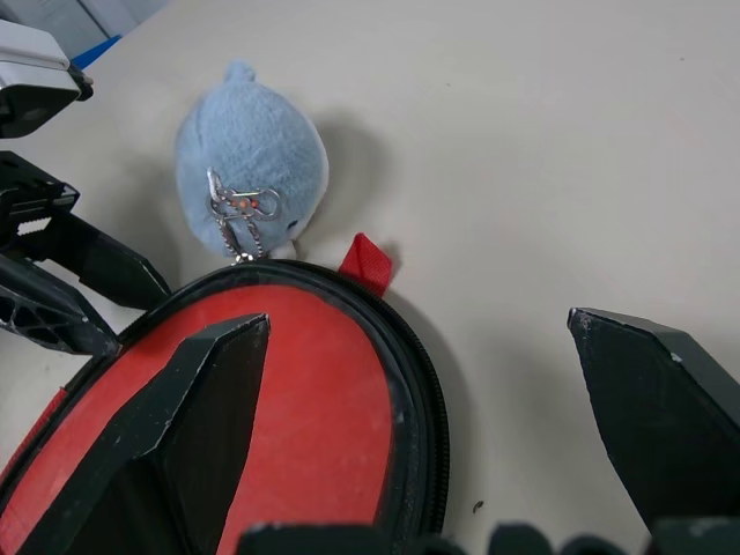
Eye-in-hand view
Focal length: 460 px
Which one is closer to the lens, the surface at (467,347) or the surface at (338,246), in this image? The surface at (467,347)
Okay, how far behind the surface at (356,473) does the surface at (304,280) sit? 0.047 m
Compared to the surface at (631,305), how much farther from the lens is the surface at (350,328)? 0.029 m
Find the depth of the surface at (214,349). 0.074 m
